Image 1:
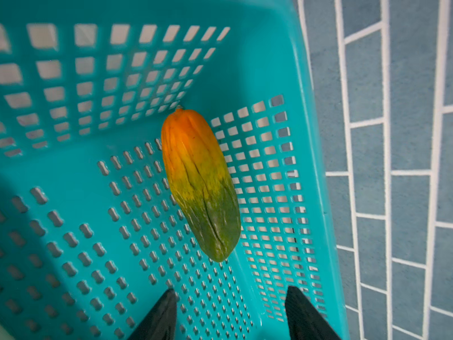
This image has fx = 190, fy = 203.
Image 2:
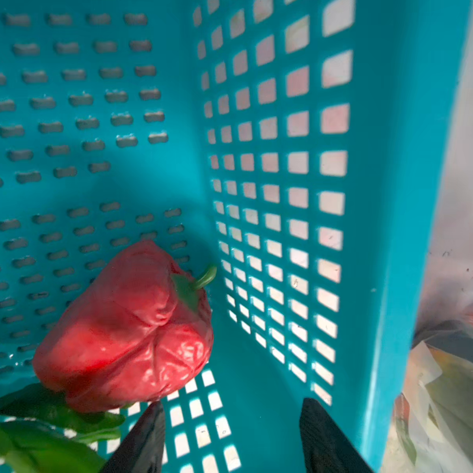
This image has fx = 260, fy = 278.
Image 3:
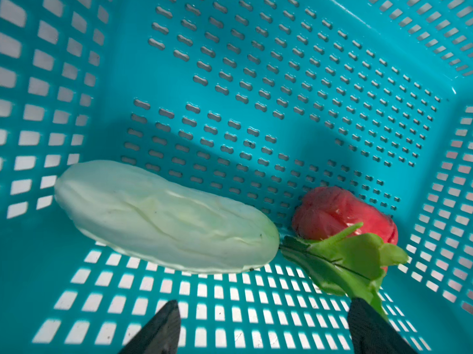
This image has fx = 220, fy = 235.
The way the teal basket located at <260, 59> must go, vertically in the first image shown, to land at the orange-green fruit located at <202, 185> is down.
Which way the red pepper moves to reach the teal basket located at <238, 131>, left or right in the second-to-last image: right.
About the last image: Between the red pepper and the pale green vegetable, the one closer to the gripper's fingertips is the pale green vegetable.
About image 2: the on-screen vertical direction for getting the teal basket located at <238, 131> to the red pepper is down
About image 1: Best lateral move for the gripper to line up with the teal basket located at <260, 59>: right.
